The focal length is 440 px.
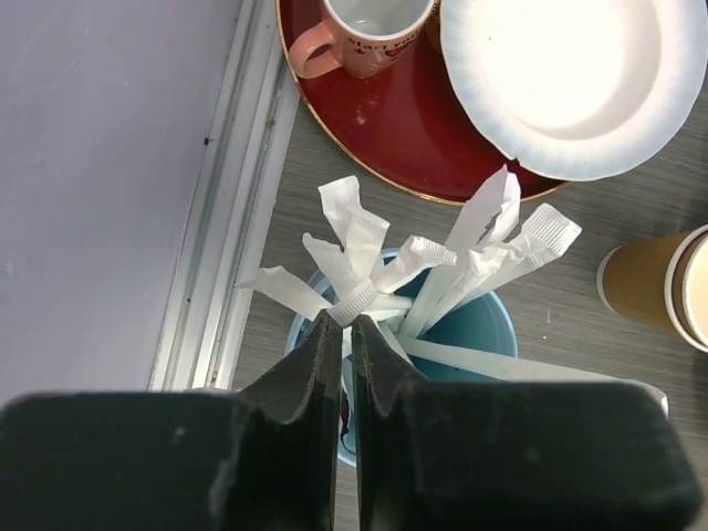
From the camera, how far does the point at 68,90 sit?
0.589ft

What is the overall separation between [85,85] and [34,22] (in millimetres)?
38

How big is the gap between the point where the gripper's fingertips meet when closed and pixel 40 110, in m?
0.144

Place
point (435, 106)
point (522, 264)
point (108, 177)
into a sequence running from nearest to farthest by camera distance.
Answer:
1. point (522, 264)
2. point (108, 177)
3. point (435, 106)

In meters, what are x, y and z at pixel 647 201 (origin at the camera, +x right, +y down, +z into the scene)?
(0.252, -0.057, 0.371)

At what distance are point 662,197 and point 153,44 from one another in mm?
406

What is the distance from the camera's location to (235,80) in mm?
374

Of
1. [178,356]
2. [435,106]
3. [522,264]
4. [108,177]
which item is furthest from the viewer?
[178,356]

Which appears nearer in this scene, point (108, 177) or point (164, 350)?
point (108, 177)

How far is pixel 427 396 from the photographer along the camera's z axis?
0.114ft

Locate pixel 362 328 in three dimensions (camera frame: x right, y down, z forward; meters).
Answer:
(0.002, 0.017, 0.125)

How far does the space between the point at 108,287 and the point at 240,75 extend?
0.214m

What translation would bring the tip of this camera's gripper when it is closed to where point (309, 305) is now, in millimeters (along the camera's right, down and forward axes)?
(-15, -3, 27)

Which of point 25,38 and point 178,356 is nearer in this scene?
point 25,38

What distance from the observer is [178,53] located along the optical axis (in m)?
0.279

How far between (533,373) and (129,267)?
0.252 m

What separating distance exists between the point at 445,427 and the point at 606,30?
16.22 inches

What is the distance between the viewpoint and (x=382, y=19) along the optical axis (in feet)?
1.034

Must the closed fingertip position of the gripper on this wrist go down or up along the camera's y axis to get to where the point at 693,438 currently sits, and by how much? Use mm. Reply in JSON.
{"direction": "down", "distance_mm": 133}

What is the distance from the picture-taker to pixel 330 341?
0.114m

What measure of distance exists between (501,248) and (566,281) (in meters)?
0.269

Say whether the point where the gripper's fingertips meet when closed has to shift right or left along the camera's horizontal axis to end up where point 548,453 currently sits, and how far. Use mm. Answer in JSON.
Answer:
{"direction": "right", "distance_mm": 18}

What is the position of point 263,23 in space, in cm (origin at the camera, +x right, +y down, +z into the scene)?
(-7.9, -21.2, 37.5)

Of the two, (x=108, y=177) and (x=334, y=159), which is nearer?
(x=108, y=177)

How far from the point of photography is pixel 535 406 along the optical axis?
3.4cm

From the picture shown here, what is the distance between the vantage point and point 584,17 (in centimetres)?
33.8

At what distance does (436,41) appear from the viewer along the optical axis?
33.7 cm
